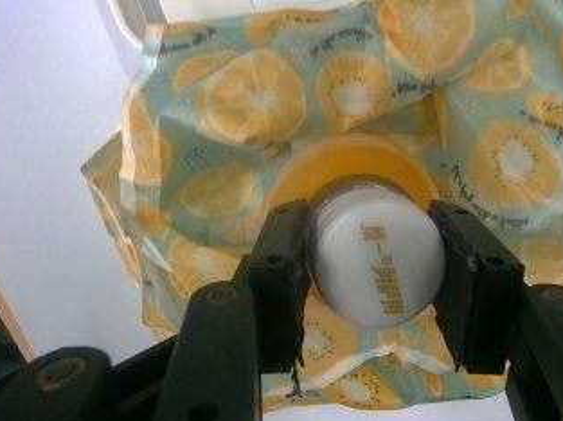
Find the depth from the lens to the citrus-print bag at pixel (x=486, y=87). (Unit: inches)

8.2 inches

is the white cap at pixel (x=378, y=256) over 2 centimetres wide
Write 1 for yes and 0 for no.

1

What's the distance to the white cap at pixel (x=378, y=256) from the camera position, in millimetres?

88 millimetres

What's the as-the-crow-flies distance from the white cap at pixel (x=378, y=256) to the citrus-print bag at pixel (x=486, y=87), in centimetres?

16.1 centimetres

